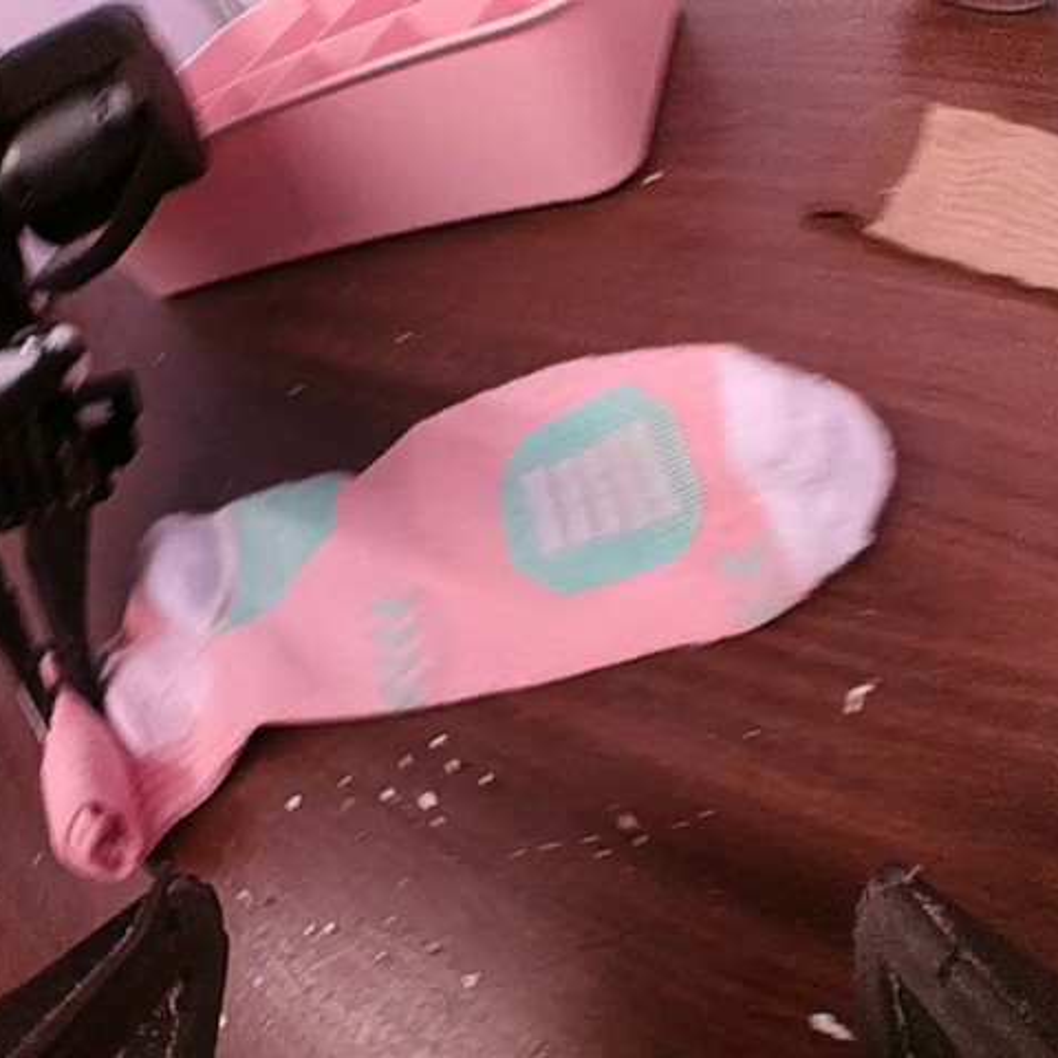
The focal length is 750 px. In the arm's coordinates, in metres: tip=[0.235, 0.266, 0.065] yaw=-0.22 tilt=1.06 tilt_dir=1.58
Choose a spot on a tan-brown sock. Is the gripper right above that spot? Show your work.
Tan-brown sock: pixel (970, 188)
Where the gripper would land: (642, 938)
Gap right in the image ≈ 0.136 m
Gap up in the image ≈ 0.192 m
Image right, in the arm's axes = (cos(yaw), sin(yaw)) = (cos(-0.22), sin(-0.22)) = (0.976, -0.218)
Image up, in the arm's axes = (-sin(yaw), cos(yaw)) = (0.218, 0.976)
Move = gap right × image right + gap up × image up = 0.136 × (0.976, -0.218) + 0.192 × (0.218, 0.976) = (0.175, 0.158) m
Goal = tip + move = (0.235, 0.266) + (0.175, 0.158) = (0.410, 0.424) m
Distance to move = √(0.175² + 0.158²) = 0.236 m
Lined up (within 0.02 m)? 0.236 ≥ 0.02, so no
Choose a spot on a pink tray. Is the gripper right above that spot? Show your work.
Pink tray: pixel (360, 120)
Where the gripper would land: (642, 938)
Gap right in the image ≈ -0.057 m
Gap up in the image ≈ 0.249 m
Image right, in the arm's axes = (cos(yaw), sin(yaw)) = (cos(-0.22), sin(-0.22)) = (0.976, -0.218)
Image up, in the arm's axes = (-sin(yaw), cos(yaw)) = (0.218, 0.976)
Move = gap right × image right + gap up × image up = -0.057 × (0.976, -0.218) + 0.249 × (0.218, 0.976) = (-0.001, 0.255) m
Goal = tip + move = (0.235, 0.266) + (-0.001, 0.255) = (0.234, 0.521) m
Distance to move = √((-0.001)² + 0.255²) = 0.255 m
Lined up (within 0.02 m)? 0.255 ≥ 0.02, so no
